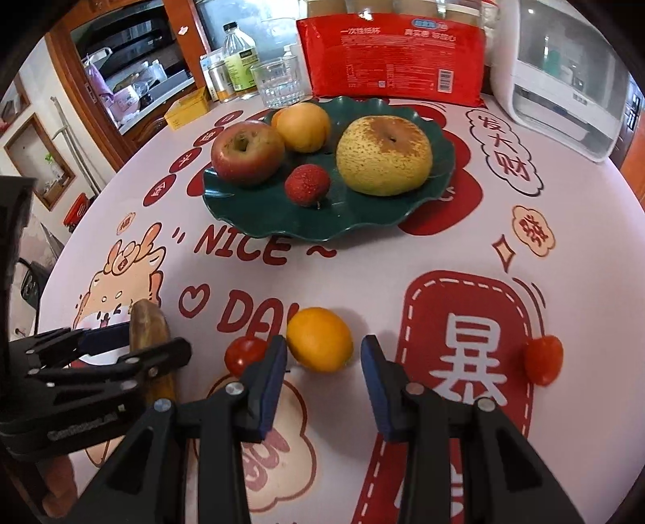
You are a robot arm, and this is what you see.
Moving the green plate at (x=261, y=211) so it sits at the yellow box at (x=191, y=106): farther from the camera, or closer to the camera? farther
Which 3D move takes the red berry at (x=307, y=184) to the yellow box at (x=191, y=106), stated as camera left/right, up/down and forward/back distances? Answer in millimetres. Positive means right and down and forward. (-289, -322, 233)
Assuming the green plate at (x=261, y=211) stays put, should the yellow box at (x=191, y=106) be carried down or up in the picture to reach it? down
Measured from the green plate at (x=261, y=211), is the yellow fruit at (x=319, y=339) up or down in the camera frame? down
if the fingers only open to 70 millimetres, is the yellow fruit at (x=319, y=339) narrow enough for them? Yep
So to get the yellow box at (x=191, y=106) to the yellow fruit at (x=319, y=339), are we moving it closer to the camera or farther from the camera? closer
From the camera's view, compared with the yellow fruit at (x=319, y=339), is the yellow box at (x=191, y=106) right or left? left
